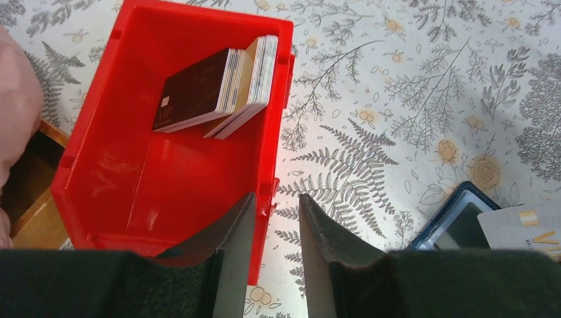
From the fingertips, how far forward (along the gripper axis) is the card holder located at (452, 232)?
2.3 cm.

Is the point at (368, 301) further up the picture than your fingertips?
No.

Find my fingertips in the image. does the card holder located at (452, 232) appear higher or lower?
Lower.

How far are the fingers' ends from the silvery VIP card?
16.6 cm.

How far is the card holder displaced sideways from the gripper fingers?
Right by 14.2 cm.

